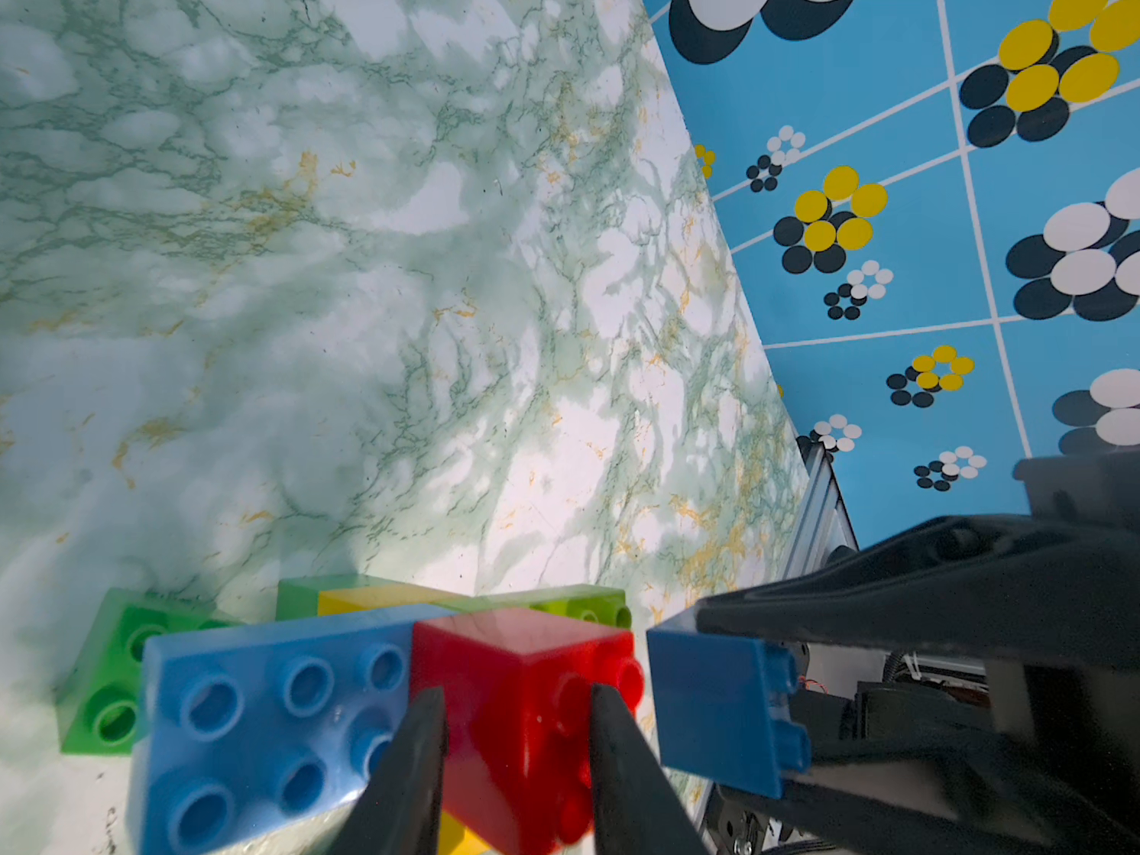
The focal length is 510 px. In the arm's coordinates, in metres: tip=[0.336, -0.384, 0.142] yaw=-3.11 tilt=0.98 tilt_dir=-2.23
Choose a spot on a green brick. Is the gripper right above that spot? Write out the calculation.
Green brick: pixel (102, 689)
Spot straight below the gripper: (504, 715)
Error right in the picture ≈ -0.051 m
Error up in the picture ≈ -0.001 m
Picture right, in the arm's axes = (cos(yaw), sin(yaw)) = (cos(-3.11), sin(-3.11)) = (-1.000, -0.032)
Picture up, in the arm's axes = (-sin(yaw), cos(yaw)) = (0.032, -1.000)
Move = error right × picture right + error up × picture up = -0.051 × (-1.000, -0.032) + (-0.001) × (0.032, -1.000) = (0.051, 0.003) m
New position = tip + move = (0.336, -0.384) + (0.051, 0.003) = (0.387, -0.381) m
Distance to move = √(0.051² + 0.003²) = 0.051 m
Lined up (within 0.02 m)? 0.051 ≥ 0.02, so no
